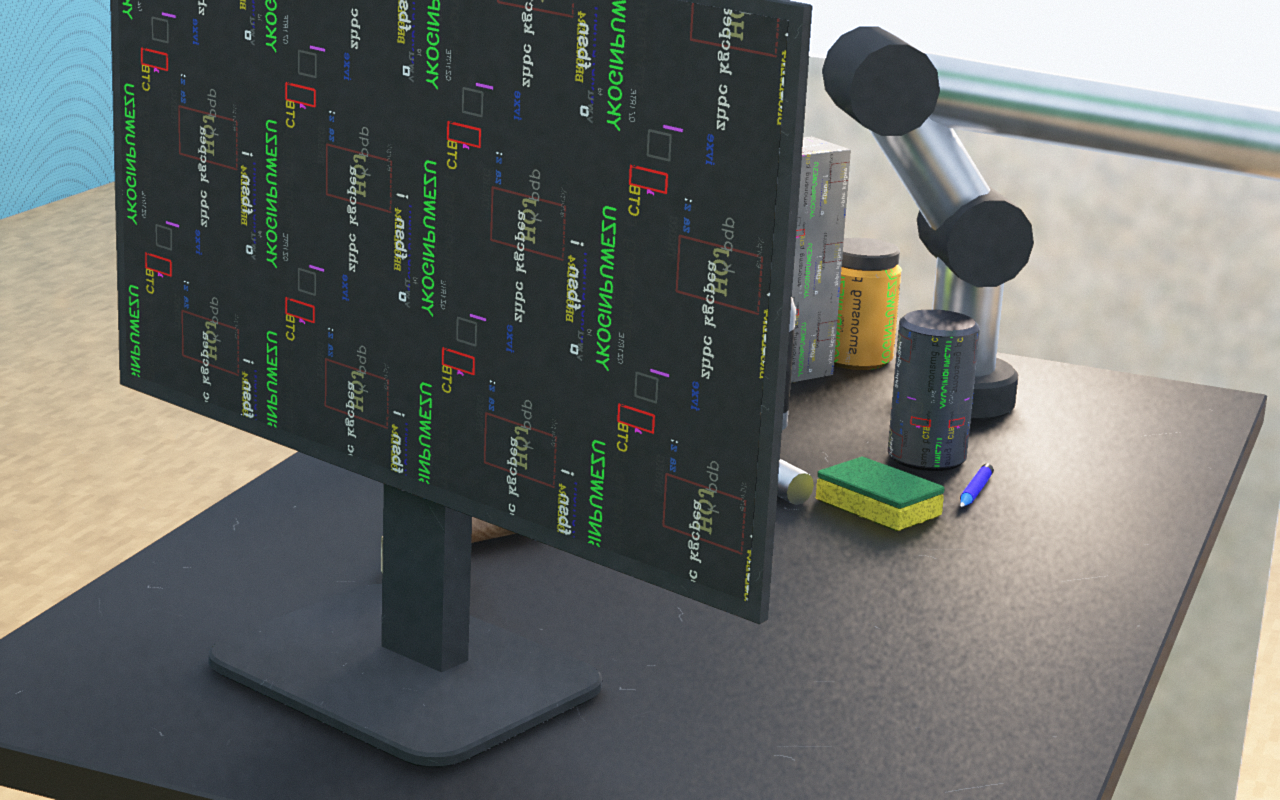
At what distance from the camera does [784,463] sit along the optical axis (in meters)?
1.851

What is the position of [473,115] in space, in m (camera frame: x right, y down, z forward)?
(-0.097, -0.166, 1.360)

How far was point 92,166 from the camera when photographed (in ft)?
20.715

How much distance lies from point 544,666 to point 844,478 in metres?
0.399

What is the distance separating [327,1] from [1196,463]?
3.003 feet

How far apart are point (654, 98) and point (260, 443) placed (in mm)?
3363

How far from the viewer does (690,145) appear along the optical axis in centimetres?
126.2

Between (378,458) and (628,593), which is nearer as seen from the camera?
(378,458)

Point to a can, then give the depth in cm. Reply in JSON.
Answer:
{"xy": [933, 389], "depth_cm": 190.0}

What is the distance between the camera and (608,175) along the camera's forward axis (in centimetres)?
130.4

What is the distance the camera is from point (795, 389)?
2.109 metres

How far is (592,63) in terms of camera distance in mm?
1293

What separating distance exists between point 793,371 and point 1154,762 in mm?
751

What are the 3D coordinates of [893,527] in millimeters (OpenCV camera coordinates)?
(195, 98, 1797)

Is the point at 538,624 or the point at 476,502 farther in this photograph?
the point at 538,624

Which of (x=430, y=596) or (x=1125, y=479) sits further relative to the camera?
(x=1125, y=479)

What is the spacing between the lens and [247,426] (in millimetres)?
1558

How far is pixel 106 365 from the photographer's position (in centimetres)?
493.8

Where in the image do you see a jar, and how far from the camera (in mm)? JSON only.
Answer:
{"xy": [867, 304], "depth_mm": 2146}
